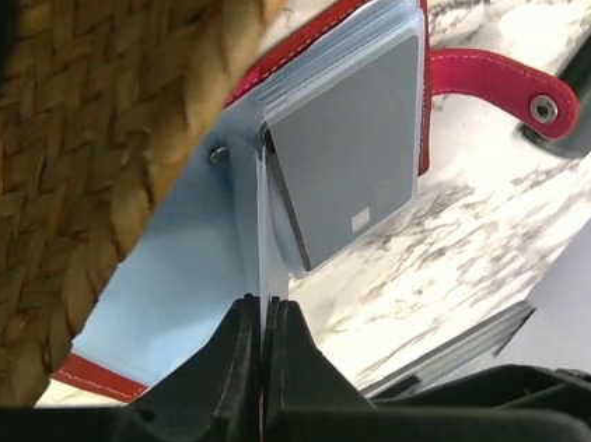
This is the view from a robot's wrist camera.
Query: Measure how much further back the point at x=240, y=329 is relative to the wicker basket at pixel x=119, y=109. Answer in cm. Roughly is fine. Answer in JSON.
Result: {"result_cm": 4}
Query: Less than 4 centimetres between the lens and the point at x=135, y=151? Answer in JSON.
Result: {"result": false}
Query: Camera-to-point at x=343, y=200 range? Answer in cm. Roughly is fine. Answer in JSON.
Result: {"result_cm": 19}
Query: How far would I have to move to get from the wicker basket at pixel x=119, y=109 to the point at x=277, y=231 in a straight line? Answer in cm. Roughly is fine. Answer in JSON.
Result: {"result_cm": 12}
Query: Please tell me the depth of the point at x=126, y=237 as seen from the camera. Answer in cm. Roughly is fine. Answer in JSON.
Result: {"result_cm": 7}
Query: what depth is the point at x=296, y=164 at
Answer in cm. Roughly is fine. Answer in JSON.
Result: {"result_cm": 16}
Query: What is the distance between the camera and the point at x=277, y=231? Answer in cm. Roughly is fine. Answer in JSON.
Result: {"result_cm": 18}
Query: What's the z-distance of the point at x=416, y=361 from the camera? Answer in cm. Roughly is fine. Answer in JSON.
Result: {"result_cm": 49}
